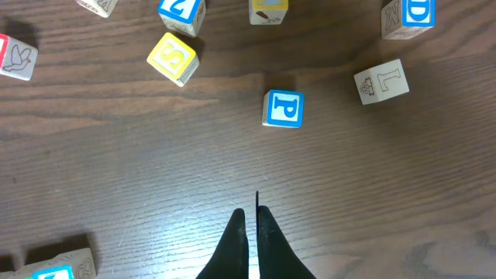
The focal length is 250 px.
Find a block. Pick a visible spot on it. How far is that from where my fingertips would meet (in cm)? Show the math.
Where the fingertips would meet: at (245, 230), depth ≈ 9.5 cm
Block: at (173, 58), depth ≈ 20.2 cm
Ahead = object depth - fingertip depth = 20.2 - 9.5 = 10.7 cm
Right of the fingertips ≈ -5.8 cm
Down from the fingertips ≈ -9.9 cm
Total distance = √(ahead² + right² + down²) = √(10.7² + (-5.8)² + (-9.9)²) = 15.7 cm
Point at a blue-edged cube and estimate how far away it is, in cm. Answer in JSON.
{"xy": [408, 15], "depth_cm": 21.6}
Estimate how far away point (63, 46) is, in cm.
22.4
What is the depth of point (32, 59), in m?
0.219
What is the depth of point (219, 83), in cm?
23.5
